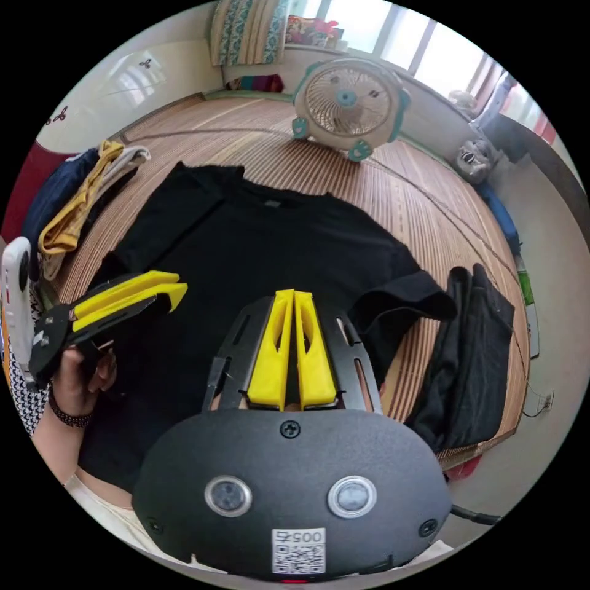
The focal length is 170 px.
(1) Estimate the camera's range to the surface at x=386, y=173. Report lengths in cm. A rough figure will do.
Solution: 42 cm
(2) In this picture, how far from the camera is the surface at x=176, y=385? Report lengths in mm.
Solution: 177 mm
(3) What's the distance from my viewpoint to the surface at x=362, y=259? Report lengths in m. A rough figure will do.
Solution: 0.27 m
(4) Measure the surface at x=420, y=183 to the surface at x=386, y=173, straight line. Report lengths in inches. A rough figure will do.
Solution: 7 in
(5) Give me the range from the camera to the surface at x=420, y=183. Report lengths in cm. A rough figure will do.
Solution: 44 cm
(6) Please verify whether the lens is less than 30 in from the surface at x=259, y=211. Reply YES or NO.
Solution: YES
